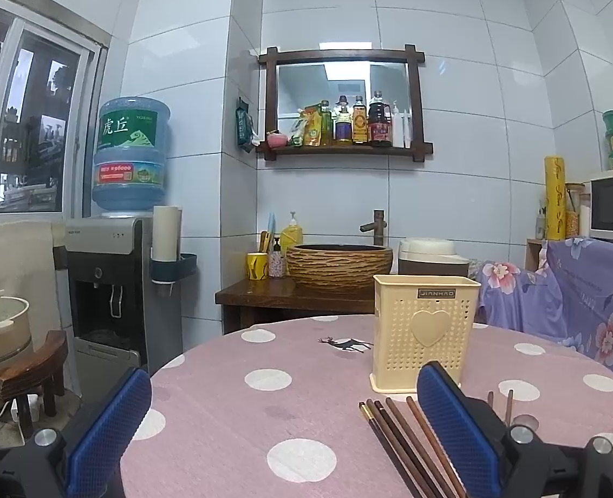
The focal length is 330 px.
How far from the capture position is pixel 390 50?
130.6 centimetres

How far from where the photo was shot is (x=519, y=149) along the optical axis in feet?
4.246

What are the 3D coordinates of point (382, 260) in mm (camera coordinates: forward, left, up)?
(1072, -248, -36)

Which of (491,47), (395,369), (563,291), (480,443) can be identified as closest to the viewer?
(480,443)

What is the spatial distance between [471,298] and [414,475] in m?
0.243

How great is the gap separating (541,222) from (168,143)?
1.614 meters

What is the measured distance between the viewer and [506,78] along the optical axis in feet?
4.165

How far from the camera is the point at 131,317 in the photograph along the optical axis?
899 mm

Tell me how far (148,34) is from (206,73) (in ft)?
1.372

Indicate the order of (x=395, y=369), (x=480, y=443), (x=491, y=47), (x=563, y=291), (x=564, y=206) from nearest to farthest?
(x=480, y=443) → (x=395, y=369) → (x=563, y=291) → (x=564, y=206) → (x=491, y=47)

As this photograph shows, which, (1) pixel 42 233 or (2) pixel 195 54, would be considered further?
(2) pixel 195 54

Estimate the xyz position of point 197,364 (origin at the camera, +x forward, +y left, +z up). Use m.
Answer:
(0.493, 0.175, -0.186)

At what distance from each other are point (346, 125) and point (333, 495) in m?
1.332

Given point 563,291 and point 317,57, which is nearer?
point 563,291

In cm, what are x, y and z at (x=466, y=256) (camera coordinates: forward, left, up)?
(137.7, -72.3, -2.3)

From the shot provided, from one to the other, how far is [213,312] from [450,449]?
113.8 centimetres

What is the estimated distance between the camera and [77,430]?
60 mm

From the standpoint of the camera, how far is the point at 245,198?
1350mm

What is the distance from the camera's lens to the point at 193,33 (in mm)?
1076

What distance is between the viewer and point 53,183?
0.917 meters

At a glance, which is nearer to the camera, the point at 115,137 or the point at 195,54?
the point at 115,137

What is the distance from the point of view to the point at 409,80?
1.327 meters

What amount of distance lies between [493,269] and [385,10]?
133.8 cm
